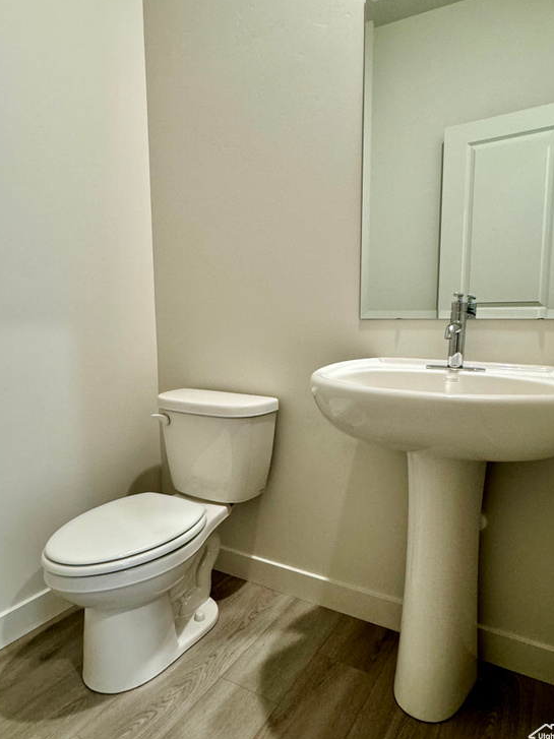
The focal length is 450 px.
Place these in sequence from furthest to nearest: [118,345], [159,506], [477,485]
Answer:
1. [118,345]
2. [159,506]
3. [477,485]

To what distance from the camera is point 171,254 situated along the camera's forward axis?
168cm

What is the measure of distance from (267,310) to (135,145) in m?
0.79

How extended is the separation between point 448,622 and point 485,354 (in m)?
0.66

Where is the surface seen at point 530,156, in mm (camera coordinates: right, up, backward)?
(618, 521, -1096)

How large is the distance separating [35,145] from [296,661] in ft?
5.39

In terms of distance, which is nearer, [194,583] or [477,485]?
[477,485]

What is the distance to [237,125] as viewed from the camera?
4.84 feet

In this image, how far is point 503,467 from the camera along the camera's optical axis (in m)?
1.16

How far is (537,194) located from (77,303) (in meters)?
1.35

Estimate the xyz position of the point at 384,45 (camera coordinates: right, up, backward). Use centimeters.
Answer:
(30, 89, -124)

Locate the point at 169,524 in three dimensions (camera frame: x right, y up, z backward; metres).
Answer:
(-0.28, -0.40, -1.16)

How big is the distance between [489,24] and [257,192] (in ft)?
2.42

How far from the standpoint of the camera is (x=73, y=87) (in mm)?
1407

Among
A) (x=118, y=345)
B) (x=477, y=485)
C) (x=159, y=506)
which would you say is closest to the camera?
(x=477, y=485)

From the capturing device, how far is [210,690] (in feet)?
3.72

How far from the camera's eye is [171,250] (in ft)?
5.50

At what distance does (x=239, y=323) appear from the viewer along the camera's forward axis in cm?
154

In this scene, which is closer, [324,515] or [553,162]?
[553,162]

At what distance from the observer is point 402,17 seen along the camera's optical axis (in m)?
1.22

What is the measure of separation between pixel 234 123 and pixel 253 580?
1576mm

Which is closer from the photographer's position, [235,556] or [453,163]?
[453,163]

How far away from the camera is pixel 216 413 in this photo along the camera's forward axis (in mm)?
1349
